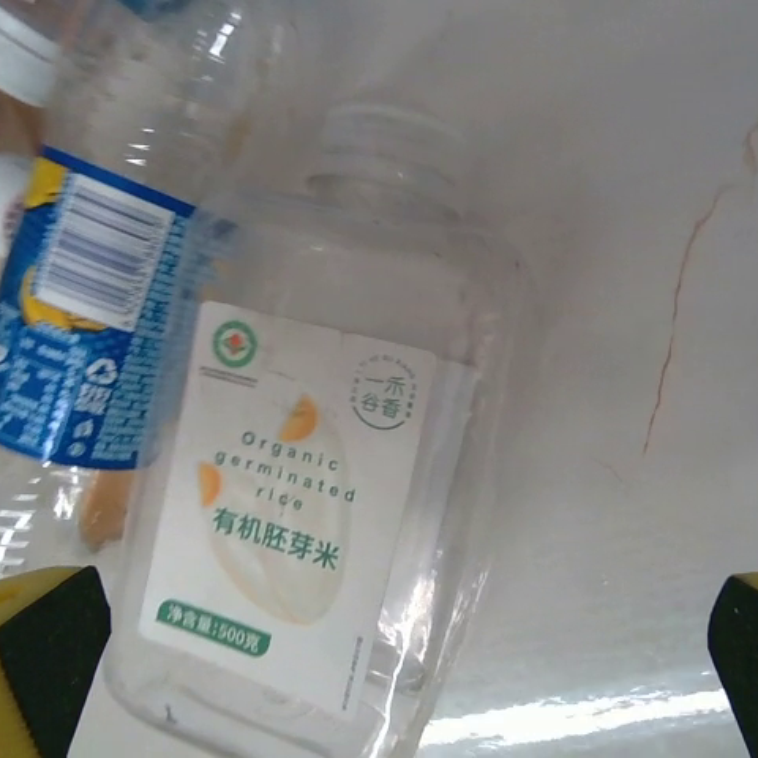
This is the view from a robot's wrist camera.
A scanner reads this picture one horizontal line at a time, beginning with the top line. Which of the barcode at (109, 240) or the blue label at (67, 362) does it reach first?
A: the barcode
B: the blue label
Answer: A
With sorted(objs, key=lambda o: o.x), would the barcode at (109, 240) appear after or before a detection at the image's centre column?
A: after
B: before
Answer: B
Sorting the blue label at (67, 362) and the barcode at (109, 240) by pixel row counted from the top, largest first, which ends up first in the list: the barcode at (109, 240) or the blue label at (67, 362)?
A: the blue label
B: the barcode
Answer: A
